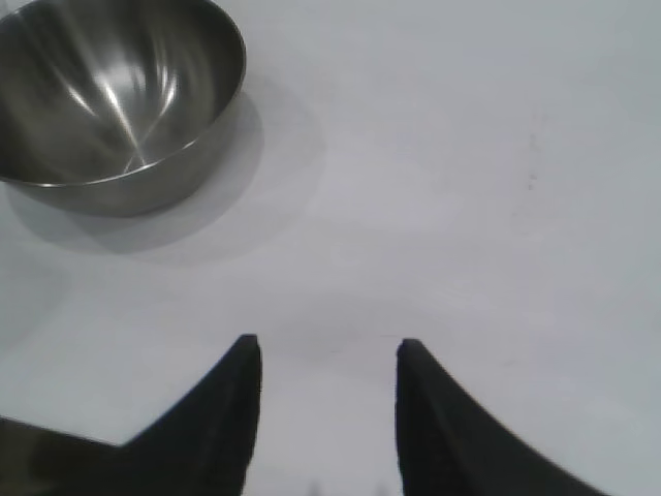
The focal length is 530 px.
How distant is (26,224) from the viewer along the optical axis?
1.304ft

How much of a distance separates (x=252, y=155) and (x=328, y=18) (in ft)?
0.61

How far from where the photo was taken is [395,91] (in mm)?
466

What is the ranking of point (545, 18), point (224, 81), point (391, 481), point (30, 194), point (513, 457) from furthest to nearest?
point (545, 18)
point (224, 81)
point (30, 194)
point (391, 481)
point (513, 457)

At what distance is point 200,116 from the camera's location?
438 mm

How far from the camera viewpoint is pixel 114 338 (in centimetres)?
34.8

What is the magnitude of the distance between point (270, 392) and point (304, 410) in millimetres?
24

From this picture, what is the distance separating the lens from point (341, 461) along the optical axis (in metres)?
0.30

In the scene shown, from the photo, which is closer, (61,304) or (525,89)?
(61,304)

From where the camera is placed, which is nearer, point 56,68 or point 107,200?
point 107,200

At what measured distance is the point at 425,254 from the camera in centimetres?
37.6

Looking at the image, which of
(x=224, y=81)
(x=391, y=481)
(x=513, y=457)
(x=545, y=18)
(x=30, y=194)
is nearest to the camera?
(x=513, y=457)

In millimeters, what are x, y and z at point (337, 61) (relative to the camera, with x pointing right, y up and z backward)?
(3, 161, -490)

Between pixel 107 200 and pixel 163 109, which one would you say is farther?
pixel 163 109

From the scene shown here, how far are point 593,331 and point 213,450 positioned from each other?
326mm

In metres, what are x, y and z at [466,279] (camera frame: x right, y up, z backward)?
(0.091, -0.030, -0.365)

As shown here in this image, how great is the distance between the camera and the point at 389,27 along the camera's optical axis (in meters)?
0.51

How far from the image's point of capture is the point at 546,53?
489mm

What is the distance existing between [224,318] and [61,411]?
0.11 metres

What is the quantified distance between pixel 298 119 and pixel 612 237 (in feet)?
0.85

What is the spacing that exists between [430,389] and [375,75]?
418mm

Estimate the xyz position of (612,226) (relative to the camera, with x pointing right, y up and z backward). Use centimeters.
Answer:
(20.2, 0.7, -38.6)

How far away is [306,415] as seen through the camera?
318 mm
